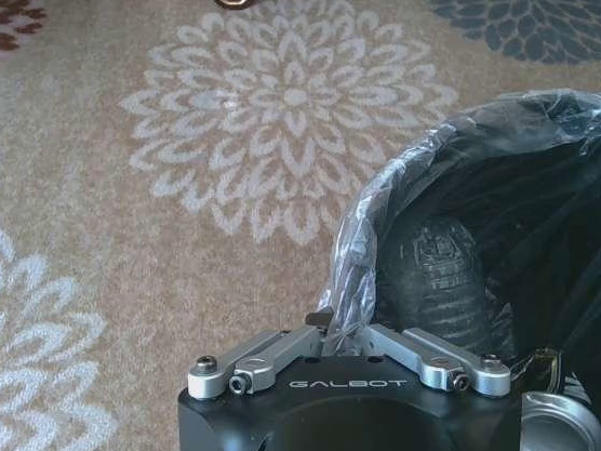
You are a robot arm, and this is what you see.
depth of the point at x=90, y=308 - 0.443 m
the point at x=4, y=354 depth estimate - 0.420 m
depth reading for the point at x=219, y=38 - 0.631 m
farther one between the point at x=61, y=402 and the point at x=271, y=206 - the point at x=271, y=206
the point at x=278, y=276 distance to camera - 0.465 m
